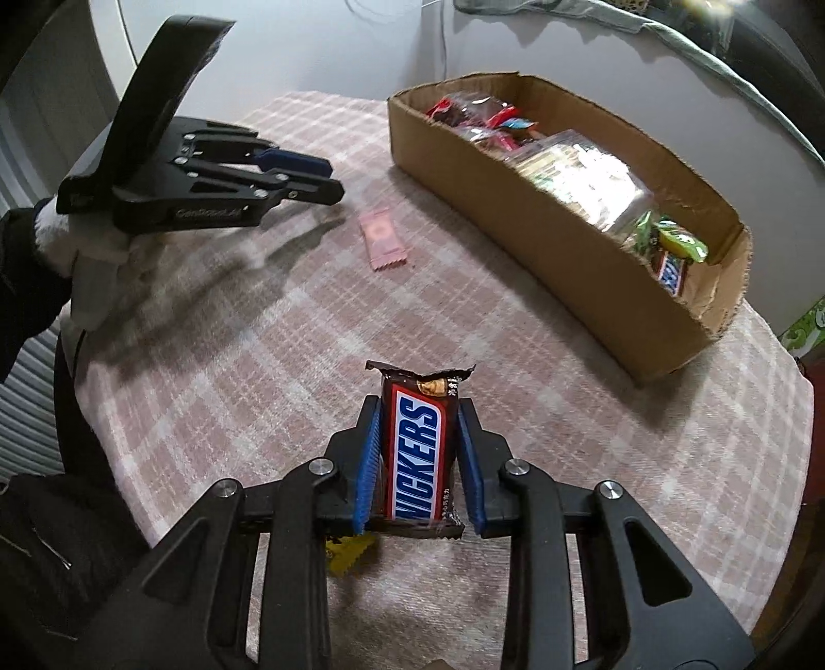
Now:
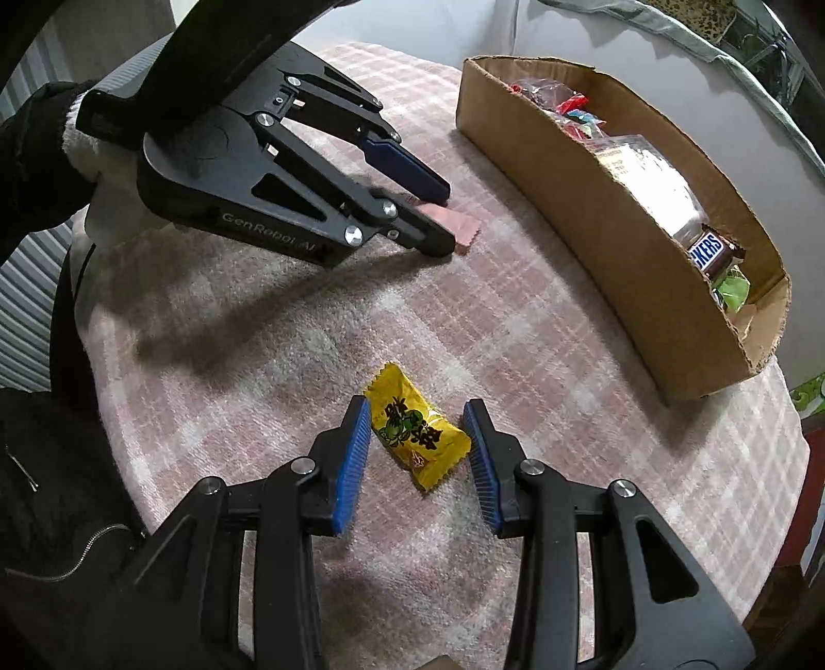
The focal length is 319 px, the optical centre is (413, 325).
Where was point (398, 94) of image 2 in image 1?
[337, 140]
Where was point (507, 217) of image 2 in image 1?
[451, 243]
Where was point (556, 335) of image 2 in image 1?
[514, 346]
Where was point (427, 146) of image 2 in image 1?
[369, 190]
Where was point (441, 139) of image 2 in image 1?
[381, 179]
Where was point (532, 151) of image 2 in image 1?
[463, 176]
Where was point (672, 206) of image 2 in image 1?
[612, 193]
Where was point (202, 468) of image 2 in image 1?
hidden
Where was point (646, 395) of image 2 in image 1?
[616, 382]
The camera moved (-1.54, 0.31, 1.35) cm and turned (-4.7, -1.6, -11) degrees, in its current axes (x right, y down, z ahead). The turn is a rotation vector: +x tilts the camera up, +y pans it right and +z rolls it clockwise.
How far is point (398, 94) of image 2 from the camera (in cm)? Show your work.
Match in image 1: (337, 140)
Lens distortion: too large to triangulate
Depth: about 24.1 cm
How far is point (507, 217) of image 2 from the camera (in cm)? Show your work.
Match in image 1: (451, 243)
Lens distortion: too large to triangulate
Depth: about 17.7 cm
